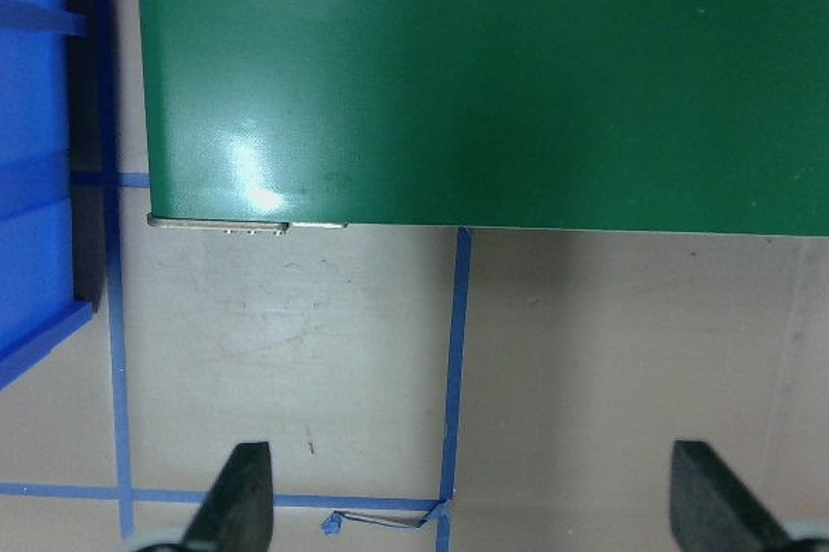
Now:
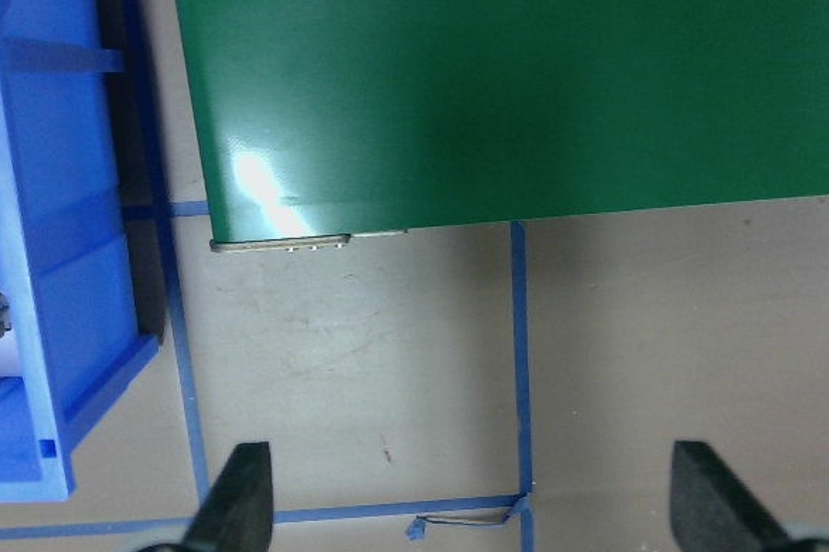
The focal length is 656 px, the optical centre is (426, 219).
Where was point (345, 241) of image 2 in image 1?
[284, 229]
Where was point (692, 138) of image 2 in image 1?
[637, 165]
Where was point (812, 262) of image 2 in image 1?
[749, 301]
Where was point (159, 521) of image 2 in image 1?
[75, 488]
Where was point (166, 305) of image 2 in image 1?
[105, 273]
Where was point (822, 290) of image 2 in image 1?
[756, 330]
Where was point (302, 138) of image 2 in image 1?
[251, 121]
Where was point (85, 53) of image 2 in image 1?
[45, 13]
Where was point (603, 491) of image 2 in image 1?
[522, 506]
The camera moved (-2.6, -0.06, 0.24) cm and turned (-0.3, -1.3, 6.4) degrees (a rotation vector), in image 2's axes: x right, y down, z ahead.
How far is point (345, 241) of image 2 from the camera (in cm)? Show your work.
Same point in image 1: (284, 229)
Lens distortion: small
Corrected for the turn = (284, 229) rotated by (0.3, 1.3, -6.4) degrees = (301, 240)
Parallax in x = 301 − 345 = -44 px
Pixels from centre = 301 − 426 = -125 px
Depth = (focal length × move right − pixels from centre × move ahead) ÷ parallax = (656 × (-2.6) − (-125) × 0.24) ÷ (-44) = (-1705.6 − (-30)) ÷ (-44) = -1675.6 ÷ (-44) = 38.1 cm
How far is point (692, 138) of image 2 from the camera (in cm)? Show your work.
Same point in image 1: (637, 165)
Lens distortion: small
Corrected for the turn = (637, 165) rotated by (0.3, 1.3, -6.4) degrees = (646, 137)
Parallax in x = 646 − 692 = -46 px
Pixels from centre = 646 − 426 = 220 px
Depth = (focal length × move right − pixels from centre × move ahead) ÷ parallax = (656 × (-2.6) − 220 × 0.24) ÷ (-46) = (-1705.6 − 52.8) ÷ (-46) = -1758.4 ÷ (-46) = 38.2 cm
